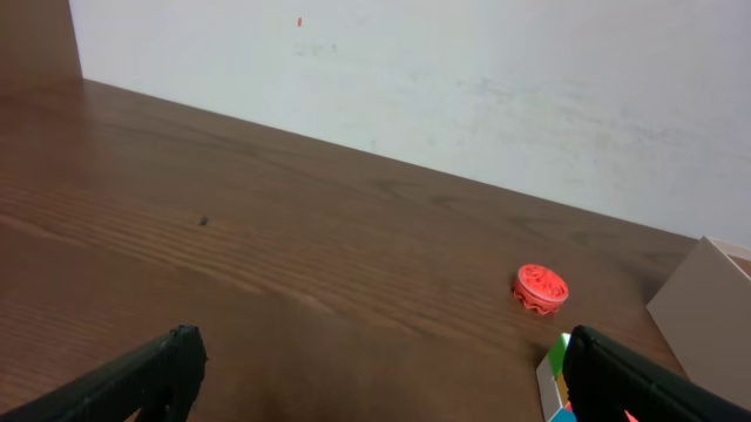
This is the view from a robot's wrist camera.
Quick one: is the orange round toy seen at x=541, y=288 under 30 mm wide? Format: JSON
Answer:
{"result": false}
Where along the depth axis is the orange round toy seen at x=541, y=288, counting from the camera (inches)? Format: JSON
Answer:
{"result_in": 15}
